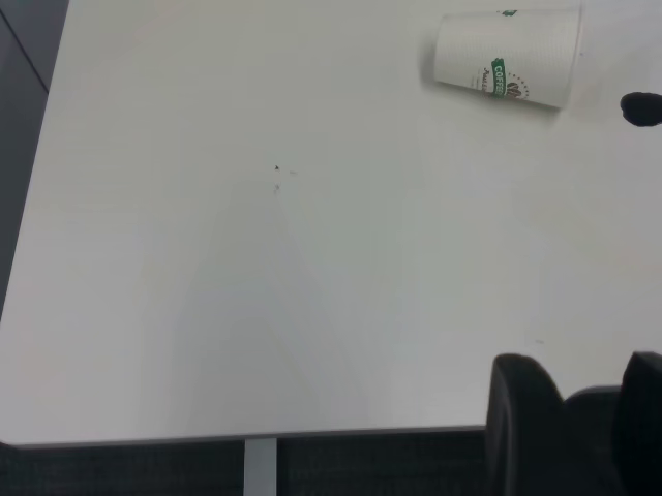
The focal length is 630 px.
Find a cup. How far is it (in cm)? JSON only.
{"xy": [507, 54], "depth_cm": 54.4}
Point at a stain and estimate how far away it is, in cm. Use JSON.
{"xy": [642, 107], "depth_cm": 58.6}
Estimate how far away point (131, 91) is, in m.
0.599
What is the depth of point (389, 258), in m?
0.517
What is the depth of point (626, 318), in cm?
49.2
